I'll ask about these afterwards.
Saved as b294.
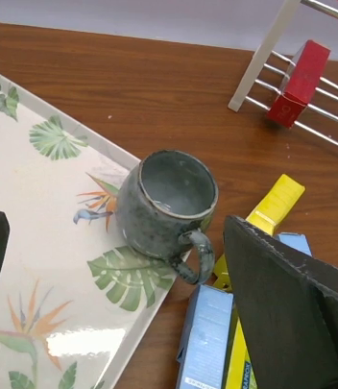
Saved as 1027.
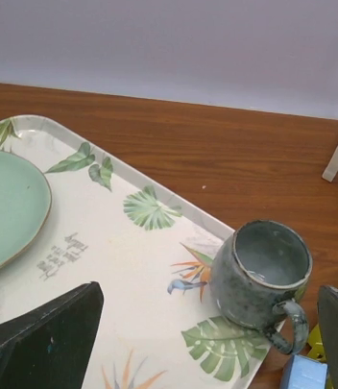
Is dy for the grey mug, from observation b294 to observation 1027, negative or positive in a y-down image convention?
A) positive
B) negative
A) positive
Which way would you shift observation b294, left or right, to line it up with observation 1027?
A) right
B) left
A) right
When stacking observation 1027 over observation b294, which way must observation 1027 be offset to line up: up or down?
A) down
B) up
B) up
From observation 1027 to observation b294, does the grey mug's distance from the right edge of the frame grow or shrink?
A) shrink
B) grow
B) grow
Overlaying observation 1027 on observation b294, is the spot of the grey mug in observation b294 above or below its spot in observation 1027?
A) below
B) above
B) above
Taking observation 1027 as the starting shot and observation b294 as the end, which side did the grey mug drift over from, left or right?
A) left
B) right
B) right
